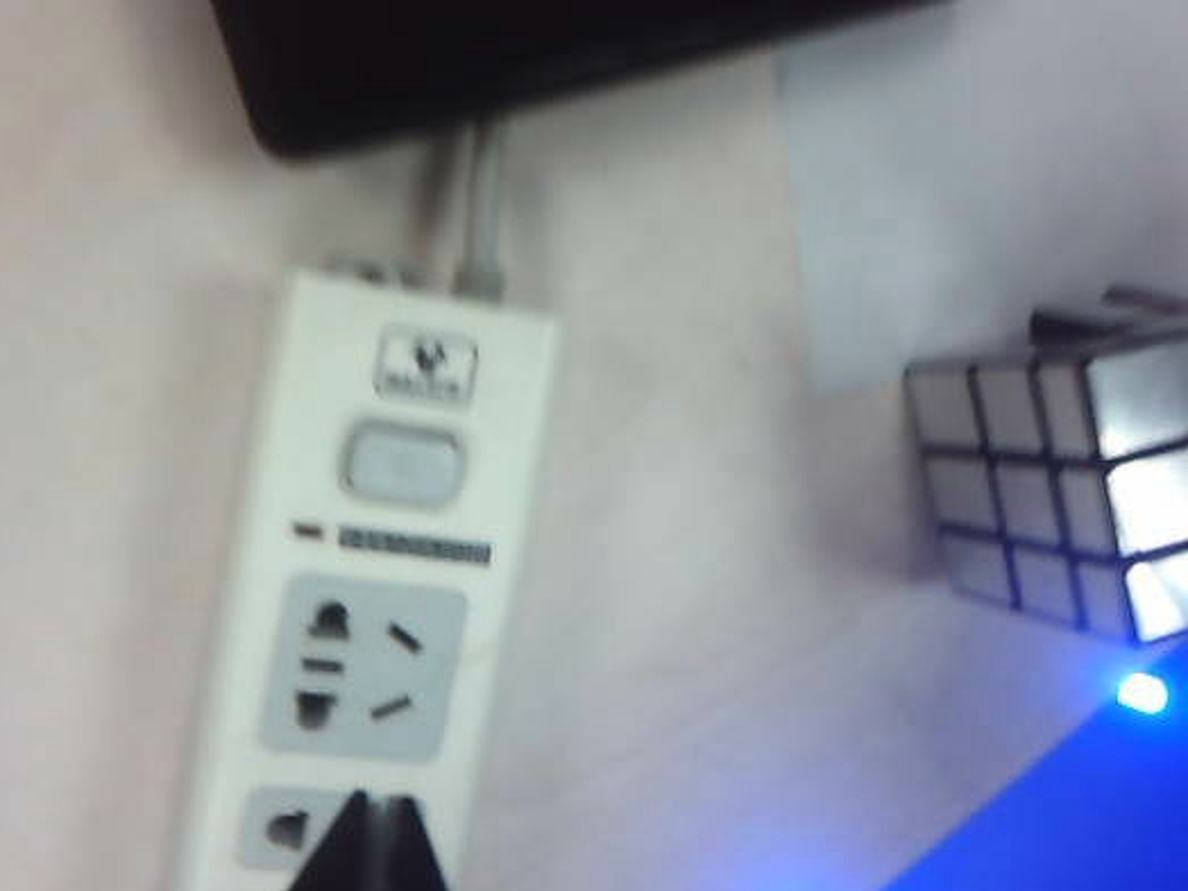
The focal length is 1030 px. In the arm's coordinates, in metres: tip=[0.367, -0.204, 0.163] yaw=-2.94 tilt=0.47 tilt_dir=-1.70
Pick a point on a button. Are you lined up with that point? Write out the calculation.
Button: at (400, 465)
Where the gripper would land: (345, 565)
Error right in the image ≈ 0.010 m
Error up in the image ≈ 0.019 m
Image right, in the arm's axes = (cos(yaw), sin(yaw)) = (cos(-2.94), sin(-2.94)) = (-0.980, -0.200)
Image up, in the arm's axes = (-sin(yaw), cos(yaw)) = (0.200, -0.980)
Move = error right * image right + error up * image up = 0.010 * (-0.980, -0.200) + 0.019 * (0.200, -0.980) = (-0.006, -0.021) m
Target = tip + move = (0.367, -0.204) + (-0.006, -0.021) = (0.361, -0.225) m
Distance to move = sqrt((-0.006)^2 + (-0.021)^2) = 0.022 m
Lined up (within 0.02 m)? 0.022 >= 0.02, so no
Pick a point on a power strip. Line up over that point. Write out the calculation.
Power strip: at (404, 411)
Where the gripper would land: (345, 565)
Error right in the image ≈ 0.011 m
Error up in the image ≈ 0.029 m
Image right, in the arm's axes = (cos(yaw), sin(yaw)) = (cos(-2.94), sin(-2.94)) = (-0.980, -0.200)
Image up, in the arm's axes = (-sin(yaw), cos(yaw)) = (0.200, -0.980)
Move = error right * image right + error up * image up = 0.011 * (-0.980, -0.200) + 0.029 * (0.200, -0.980) = (-0.005, -0.031) m
Target = tip + move = (0.367, -0.204) + (-0.005, -0.031) = (0.362, -0.235) m
Distance to move = sqrt((-0.005)^2 + (-0.031)^2) = 0.031 m
Already lined up (within 0.02 m)? 0.031 >= 0.02, so no
